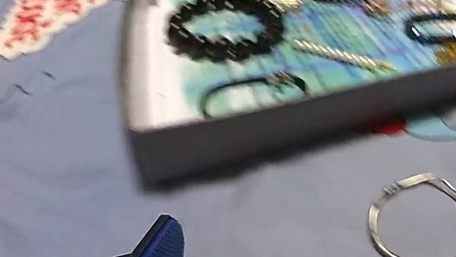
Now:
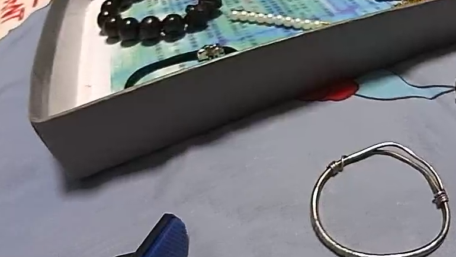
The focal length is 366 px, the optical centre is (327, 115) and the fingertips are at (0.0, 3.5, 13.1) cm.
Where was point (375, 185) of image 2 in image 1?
[420, 209]
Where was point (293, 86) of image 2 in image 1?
[356, 121]
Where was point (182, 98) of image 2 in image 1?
[263, 125]
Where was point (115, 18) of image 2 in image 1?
[187, 35]
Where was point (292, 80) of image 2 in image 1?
[357, 116]
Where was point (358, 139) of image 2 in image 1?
[407, 171]
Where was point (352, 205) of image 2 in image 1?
[402, 224]
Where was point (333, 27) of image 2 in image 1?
[390, 78]
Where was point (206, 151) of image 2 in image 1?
[281, 170]
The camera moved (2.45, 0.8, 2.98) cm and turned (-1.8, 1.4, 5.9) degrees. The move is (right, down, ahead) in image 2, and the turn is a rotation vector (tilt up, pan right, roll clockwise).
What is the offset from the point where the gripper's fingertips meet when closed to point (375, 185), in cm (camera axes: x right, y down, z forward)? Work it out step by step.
In image 1: (420, 209)
Lens distortion: too large to triangulate
Depth ≈ 12.8 cm
Right of the camera = (x - centre x) * depth / focal length = (375 - 327) * 12.8 / 366 = 1.7 cm
Down from the camera = (y - centre y) * depth / focal length = (185 - 115) * 12.8 / 366 = 2.4 cm
Offset = (right, down, depth) - fingertips = (1.7, 2.4, 12.8) - (0.0, 3.5, 13.1) = (1.7, -1.1, -0.3) cm
Is that point where the fingertips would close? maybe
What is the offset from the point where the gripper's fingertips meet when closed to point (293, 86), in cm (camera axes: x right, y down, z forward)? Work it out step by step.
In image 1: (356, 121)
Lens distortion: small
With the camera's turn undone = (356, 121) rotated by (1.8, -1.4, -5.9) degrees = (347, 107)
Shift in x = 347 - 293 = 54 px
Pixels from centre = 347 - 327 = 20 px
Depth = (focal length * move right - pixels from centre * move ahead) / shift = (366 * 2.45 - 20 * 2.98) / 54 = (896.7 - 59.6) / 54 = 837.1 / 54 = 15.5 cm
Right of the camera = (x - centre x) * depth / focal length = (293 - 327) * 15.5 / 366 = -1.4 cm
Down from the camera = (y - centre y) * depth / focal length = (86 - 115) * 15.5 / 366 = -1.2 cm
Offset = (right, down, depth) - fingertips = (-1.4, -1.2, 15.5) - (0.0, 3.5, 13.1) = (-1.4, -4.7, 2.4) cm
Is that point where the fingertips would close? no
